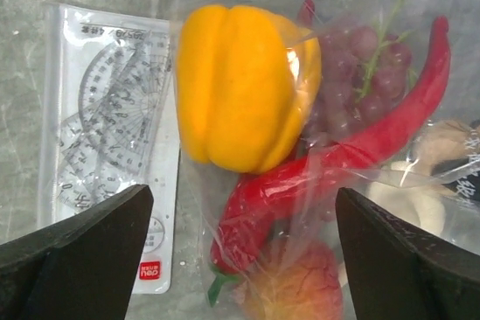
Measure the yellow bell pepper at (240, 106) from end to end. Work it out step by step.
True size ≈ 7.6 cm
Edge pixels: (229, 169), (259, 9)
Size in pixels = √((259 - 229)² + (169 - 9)²) = 163 px
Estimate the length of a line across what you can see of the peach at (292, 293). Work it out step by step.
True size ≈ 5.9 cm
Edge pixels: (238, 293), (341, 293)
Size in pixels = 341 - 238 = 103 px
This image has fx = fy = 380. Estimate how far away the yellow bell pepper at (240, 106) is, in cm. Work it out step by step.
Depth = focal length · true size / size in pixels = 380 · 7.6 / 163 = 17.7 cm
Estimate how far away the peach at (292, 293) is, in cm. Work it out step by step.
Depth = focal length · true size / size in pixels = 380 · 5.9 / 103 = 21.8 cm
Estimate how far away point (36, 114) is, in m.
0.226
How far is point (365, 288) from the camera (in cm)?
11.2
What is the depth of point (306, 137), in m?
0.188
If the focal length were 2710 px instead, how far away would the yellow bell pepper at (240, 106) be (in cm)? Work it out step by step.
Depth = focal length · true size / size in pixels = 2710 · 7.6 / 163 = 126.4 cm
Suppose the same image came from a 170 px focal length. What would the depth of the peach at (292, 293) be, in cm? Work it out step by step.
Depth = focal length · true size / size in pixels = 170 · 5.9 / 103 = 9.7 cm
